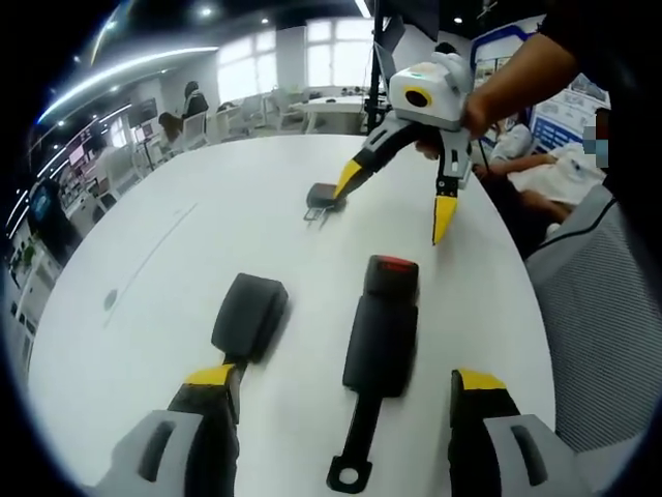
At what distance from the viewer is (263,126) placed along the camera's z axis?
3.17m

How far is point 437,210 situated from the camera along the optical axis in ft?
0.65

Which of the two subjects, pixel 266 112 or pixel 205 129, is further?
pixel 266 112

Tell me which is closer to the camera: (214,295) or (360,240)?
(214,295)

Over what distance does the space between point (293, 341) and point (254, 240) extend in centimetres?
15.2

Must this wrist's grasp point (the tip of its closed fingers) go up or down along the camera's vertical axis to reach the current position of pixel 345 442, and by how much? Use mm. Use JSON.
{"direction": "down", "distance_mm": 69}

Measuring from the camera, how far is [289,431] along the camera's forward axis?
0.13 metres

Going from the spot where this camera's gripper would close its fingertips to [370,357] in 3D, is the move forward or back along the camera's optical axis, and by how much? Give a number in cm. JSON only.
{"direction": "forward", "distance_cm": 3.0}

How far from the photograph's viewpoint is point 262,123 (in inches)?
124.28

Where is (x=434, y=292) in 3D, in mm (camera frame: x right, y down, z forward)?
(99, 28, 214)

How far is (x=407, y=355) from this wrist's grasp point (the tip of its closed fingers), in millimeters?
55

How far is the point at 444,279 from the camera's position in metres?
0.23

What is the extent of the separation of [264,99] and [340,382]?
14.514ft

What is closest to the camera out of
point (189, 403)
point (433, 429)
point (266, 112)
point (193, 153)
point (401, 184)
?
point (189, 403)

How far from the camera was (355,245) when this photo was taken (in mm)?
262

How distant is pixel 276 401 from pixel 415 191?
0.37 metres

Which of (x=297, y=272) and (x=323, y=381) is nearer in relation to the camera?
(x=323, y=381)

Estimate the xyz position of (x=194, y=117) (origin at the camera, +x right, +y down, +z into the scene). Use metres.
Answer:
(-1.775, -1.806, 1.759)

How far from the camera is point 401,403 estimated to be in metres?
0.14

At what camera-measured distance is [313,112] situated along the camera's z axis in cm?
164.7

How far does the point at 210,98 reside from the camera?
2.91 meters

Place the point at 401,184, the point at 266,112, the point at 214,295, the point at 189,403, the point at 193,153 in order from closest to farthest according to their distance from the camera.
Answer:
the point at 189,403, the point at 214,295, the point at 401,184, the point at 193,153, the point at 266,112

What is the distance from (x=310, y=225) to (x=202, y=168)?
49.3 cm

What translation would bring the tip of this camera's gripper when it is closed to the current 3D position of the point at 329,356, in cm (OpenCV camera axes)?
(-1.3, 1.7, 5.6)

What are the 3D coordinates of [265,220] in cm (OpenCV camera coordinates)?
(-11.0, -6.7, 30.3)

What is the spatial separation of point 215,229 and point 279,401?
262 millimetres

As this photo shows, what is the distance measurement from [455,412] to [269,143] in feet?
2.52
